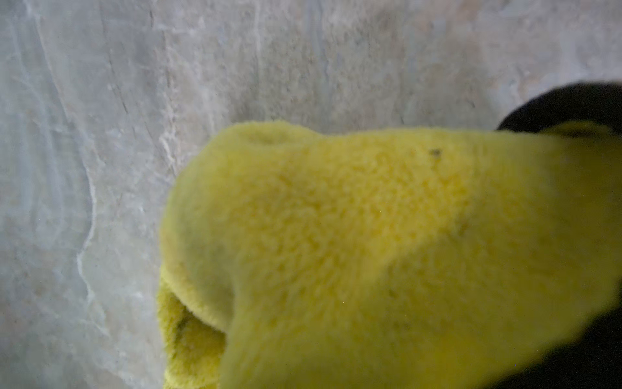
Operator: In this picture, how far from the camera is the surface at (170, 108)? No need to be exact.
Robot: 102 millimetres
Operator: depth of the surface at (77, 175)
No need to be exact.
Robot: 111 millimetres
Operator: Is the surface at (95, 222) nearer the camera than the surface at (550, 14), or is it the reverse?
Robot: the surface at (550, 14)
Operator: How far from the surface at (170, 108) is the surface at (154, 307)? No need to be exact.
Robot: 96 millimetres
Operator: From the surface at (201, 77), how far is the surface at (77, 175)? No need to be exact.
Robot: 82 millimetres
